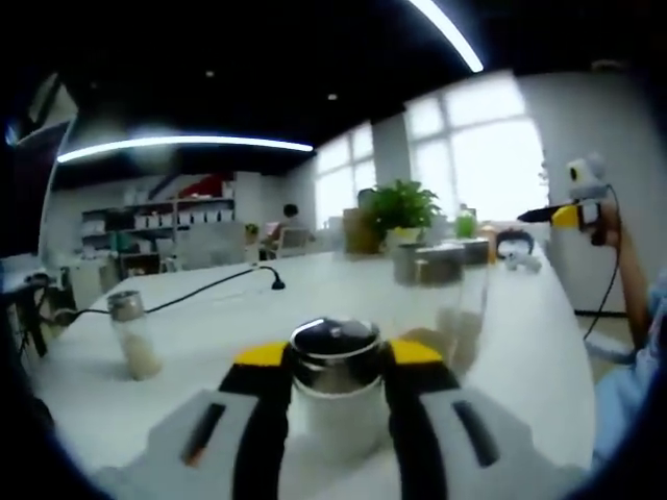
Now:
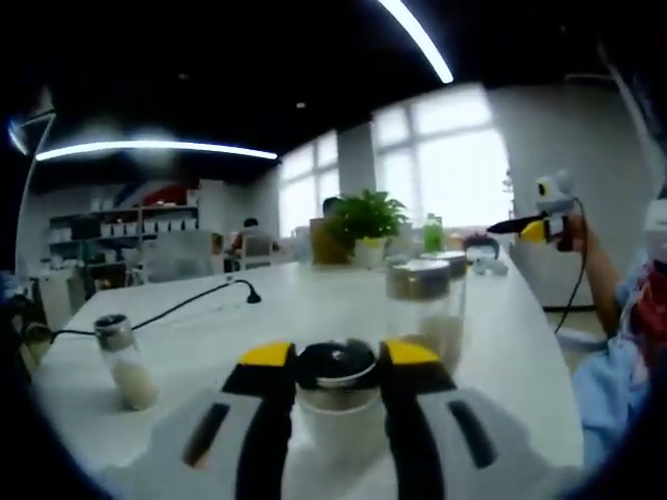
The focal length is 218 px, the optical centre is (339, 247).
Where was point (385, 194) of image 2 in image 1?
[417, 184]
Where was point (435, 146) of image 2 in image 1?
[469, 136]
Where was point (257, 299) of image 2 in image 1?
[282, 286]
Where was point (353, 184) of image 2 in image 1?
[389, 176]
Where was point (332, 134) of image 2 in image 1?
[367, 126]
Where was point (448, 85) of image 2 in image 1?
[479, 74]
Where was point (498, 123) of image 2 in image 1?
[532, 112]
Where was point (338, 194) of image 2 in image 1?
[374, 185]
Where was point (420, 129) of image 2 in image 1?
[454, 119]
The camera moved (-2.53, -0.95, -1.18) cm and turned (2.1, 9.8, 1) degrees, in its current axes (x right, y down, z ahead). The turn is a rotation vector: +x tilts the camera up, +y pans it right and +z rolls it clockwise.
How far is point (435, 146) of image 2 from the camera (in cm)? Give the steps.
Match in image 1: (469, 136)
Lens distortion: too large to triangulate
Estimated depth: about 224.3 cm
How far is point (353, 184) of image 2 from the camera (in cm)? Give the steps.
Match in image 1: (389, 176)
Lens distortion: small
Without the rotation = (389, 176) rotated by (-2.1, -9.8, -1) degrees = (349, 186)
Shift in x = 349 - 353 = -4 px, too small to triangulate
Estimated depth: about 304.2 cm
